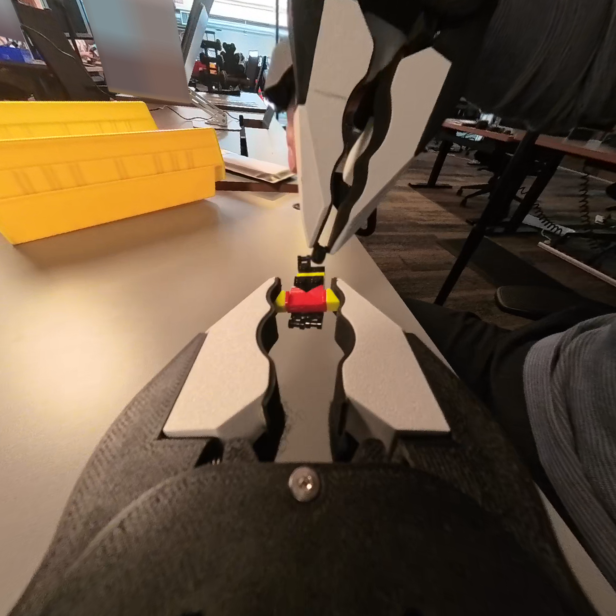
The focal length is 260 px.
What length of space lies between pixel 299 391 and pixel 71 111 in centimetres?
56.1

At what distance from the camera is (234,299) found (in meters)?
0.261

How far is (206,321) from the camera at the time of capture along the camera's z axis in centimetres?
23.3

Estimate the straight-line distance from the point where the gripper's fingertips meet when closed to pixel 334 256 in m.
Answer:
0.202

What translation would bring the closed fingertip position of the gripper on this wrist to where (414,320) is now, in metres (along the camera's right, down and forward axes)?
(0.107, 0.028, 0.109)

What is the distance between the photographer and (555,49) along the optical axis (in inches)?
7.46

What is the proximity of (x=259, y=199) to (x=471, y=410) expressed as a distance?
19.18 inches

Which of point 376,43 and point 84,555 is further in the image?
point 376,43

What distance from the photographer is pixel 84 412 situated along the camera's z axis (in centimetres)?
16.3

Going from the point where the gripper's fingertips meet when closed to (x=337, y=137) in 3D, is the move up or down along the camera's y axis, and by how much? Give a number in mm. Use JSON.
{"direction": "up", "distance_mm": 65}

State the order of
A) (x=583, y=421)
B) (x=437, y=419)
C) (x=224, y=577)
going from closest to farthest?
(x=224, y=577) → (x=437, y=419) → (x=583, y=421)

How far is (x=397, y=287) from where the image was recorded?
1.477 m

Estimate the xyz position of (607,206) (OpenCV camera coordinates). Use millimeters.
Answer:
(3319, -1130, 2867)

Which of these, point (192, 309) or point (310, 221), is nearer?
point (310, 221)

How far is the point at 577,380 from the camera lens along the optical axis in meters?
0.228

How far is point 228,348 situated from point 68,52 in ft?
8.554

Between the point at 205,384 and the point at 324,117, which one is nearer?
the point at 205,384

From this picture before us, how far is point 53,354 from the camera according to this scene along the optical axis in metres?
0.193

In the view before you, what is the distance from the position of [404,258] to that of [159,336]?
1.756m

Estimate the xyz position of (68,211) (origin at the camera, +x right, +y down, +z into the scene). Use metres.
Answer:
(-0.288, -0.116, 0.311)

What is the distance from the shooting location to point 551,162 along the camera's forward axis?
1883 mm

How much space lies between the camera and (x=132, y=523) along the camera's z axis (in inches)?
1.77

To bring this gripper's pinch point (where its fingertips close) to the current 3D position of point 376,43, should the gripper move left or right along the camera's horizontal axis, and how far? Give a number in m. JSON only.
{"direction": "right", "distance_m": 0.033}

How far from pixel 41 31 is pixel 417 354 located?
2497 mm

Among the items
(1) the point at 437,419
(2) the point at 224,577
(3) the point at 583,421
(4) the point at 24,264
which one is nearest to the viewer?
(2) the point at 224,577

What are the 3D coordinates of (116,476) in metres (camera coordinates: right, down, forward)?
(-0.040, 0.036, 0.054)

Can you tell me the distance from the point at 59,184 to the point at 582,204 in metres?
4.351
